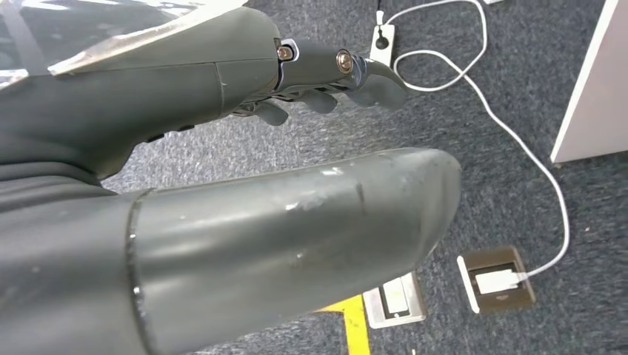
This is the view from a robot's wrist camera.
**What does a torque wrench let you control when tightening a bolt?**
How much torque is applied

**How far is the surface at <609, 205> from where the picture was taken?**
24.0 inches

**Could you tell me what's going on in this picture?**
A dark grey robotic hand reaches over a grey carpet, with a white cable plugged into a floor outlet nearby.

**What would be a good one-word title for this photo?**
Robot

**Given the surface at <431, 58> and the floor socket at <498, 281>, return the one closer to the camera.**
The floor socket at <498, 281>

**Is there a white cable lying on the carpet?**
Yes, a white cable.

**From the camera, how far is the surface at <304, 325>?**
26.1 inches

